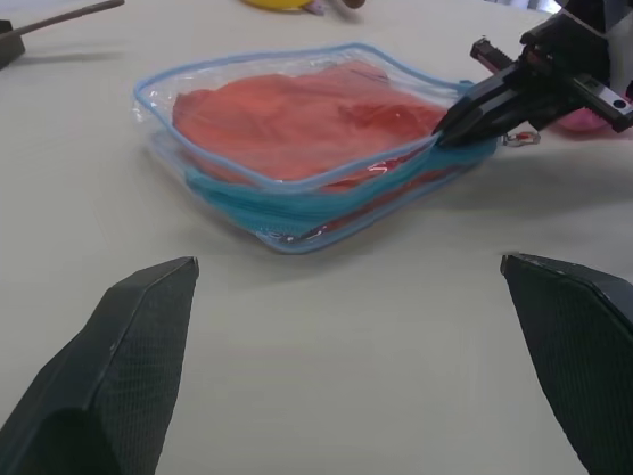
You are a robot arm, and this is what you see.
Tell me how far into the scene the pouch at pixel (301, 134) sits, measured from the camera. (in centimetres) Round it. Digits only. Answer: 28
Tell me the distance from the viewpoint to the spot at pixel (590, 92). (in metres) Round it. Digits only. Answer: 0.25
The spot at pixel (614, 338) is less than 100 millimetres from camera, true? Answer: yes
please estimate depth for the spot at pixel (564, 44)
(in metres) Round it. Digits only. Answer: 0.26
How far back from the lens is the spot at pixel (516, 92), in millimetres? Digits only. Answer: 277
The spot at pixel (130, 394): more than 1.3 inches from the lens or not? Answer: yes
